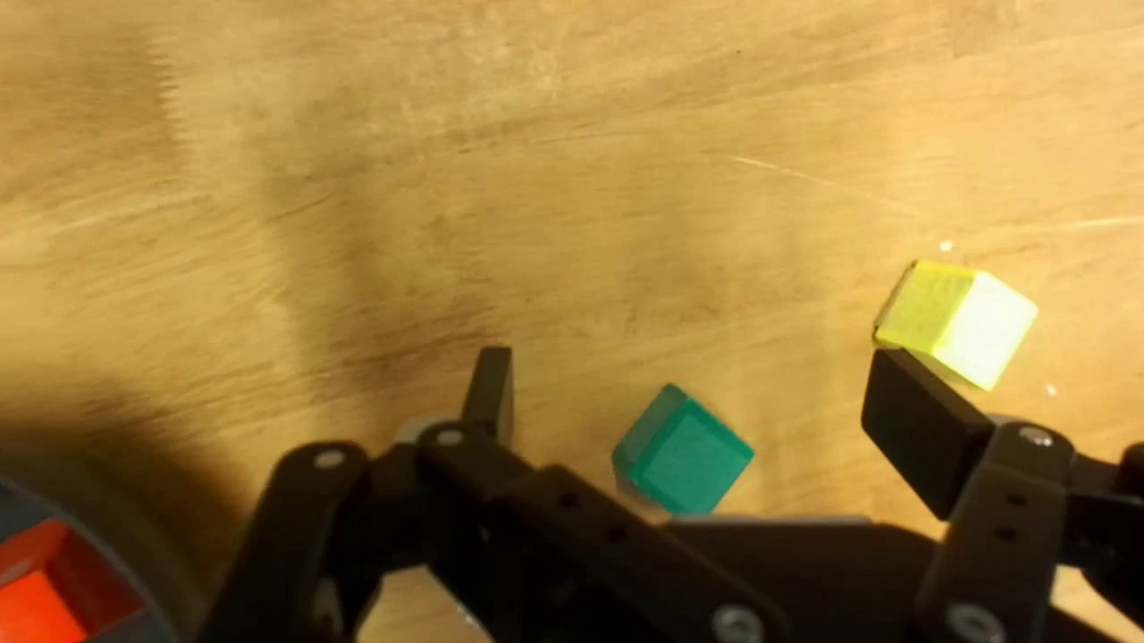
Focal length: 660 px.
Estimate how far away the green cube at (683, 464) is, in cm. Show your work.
Actual size ≈ 3.7 cm
Edge pixels: (632, 424), (724, 495)
Apparent size = sqrt((724 - 632)^2 + (495 - 424)^2) = 116 px
Depth = focal length * actual size / apparent size = 660 * 3.7 / 116 = 21.1 cm
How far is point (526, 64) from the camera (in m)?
0.213
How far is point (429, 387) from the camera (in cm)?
21.7
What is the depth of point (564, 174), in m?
0.217
